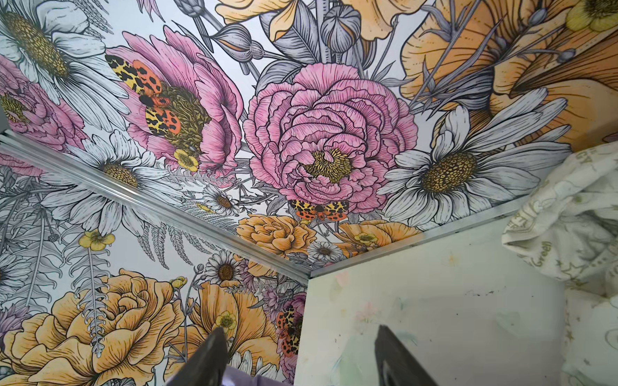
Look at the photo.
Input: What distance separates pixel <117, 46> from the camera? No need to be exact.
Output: Looks like 38 centimeters.
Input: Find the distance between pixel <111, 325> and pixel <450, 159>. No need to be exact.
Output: Just about 83 centimeters.
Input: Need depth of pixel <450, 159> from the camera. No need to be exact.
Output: Roughly 44 centimeters.
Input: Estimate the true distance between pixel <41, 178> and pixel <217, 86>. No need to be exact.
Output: It's about 58 centimeters.
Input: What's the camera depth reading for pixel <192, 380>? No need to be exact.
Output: That's 6 centimeters.
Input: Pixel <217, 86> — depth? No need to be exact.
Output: Somewhere near 41 centimeters.
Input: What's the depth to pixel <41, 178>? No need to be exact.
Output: Looks like 58 centimeters.
